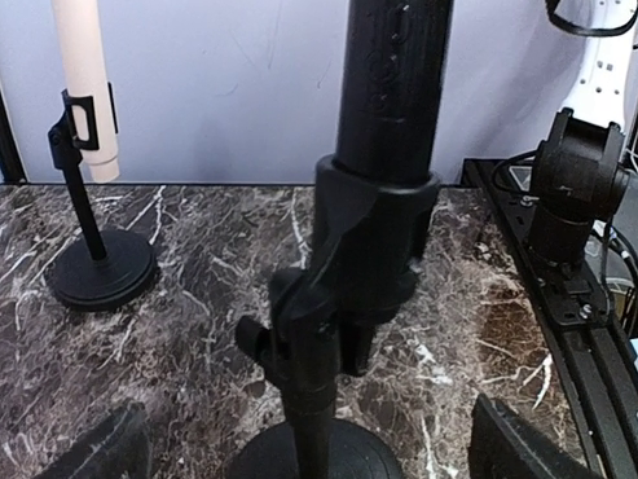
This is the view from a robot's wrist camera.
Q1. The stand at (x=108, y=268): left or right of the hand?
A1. I'm going with left.

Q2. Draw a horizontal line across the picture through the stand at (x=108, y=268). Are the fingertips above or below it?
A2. In the picture, the fingertips are below the stand at (x=108, y=268).

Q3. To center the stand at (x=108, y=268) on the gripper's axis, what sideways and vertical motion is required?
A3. Move the gripper 19 centimetres left and 14 centimetres down.

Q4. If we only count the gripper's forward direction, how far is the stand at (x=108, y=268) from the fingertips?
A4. Something like 27 centimetres.

